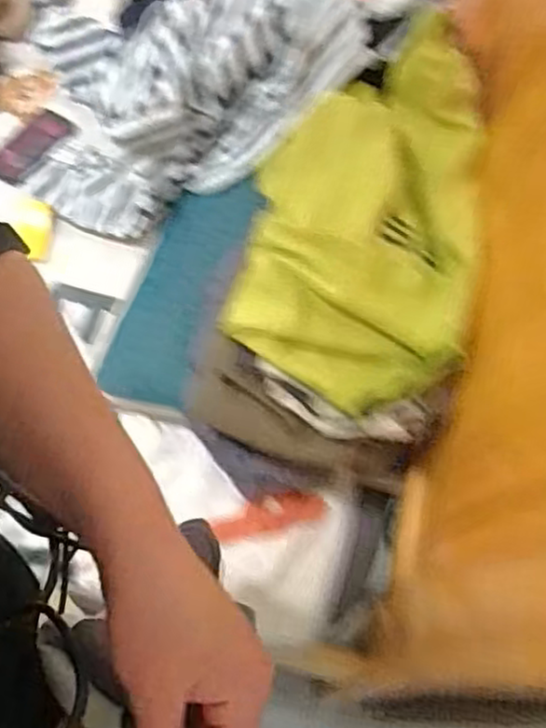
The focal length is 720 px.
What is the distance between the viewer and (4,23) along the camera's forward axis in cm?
114.9

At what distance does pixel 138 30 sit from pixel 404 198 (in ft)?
1.467

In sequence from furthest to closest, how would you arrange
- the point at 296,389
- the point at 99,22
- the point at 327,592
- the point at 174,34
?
the point at 99,22, the point at 174,34, the point at 327,592, the point at 296,389

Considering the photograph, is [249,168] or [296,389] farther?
[249,168]

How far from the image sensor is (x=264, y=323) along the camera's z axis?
797 mm

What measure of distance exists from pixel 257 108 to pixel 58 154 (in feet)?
1.100

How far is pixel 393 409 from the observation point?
788 millimetres

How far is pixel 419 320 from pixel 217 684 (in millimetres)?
573

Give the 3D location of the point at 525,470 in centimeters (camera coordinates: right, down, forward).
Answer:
(21.2, 9.0, 63.6)

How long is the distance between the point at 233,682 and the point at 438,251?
67.2 centimetres

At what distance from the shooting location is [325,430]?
782 mm

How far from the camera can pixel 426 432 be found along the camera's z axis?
0.779m

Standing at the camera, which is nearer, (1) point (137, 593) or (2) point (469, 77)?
(1) point (137, 593)

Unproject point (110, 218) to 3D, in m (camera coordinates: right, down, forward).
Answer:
(-0.240, -0.214, 1.026)

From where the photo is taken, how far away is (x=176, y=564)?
0.329 metres

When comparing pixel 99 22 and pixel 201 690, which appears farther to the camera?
pixel 99 22

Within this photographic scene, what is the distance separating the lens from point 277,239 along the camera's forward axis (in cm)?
82.0

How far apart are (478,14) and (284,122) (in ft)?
1.686

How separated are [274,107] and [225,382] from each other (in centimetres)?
42.2

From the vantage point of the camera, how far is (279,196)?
0.944 meters

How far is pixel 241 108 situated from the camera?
0.998 metres

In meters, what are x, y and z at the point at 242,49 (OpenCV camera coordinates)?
(-0.043, -0.427, 0.965)

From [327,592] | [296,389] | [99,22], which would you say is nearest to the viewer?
[296,389]
